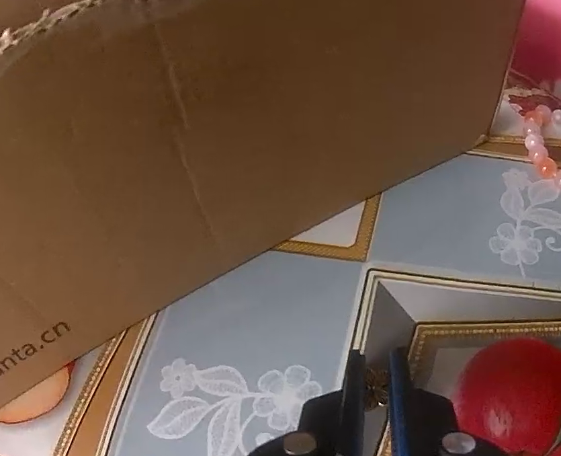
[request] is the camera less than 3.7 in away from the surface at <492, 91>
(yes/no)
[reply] no
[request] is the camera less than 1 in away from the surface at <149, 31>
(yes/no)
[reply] no
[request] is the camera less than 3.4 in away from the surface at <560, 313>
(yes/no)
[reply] no
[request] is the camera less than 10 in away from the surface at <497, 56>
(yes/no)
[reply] yes
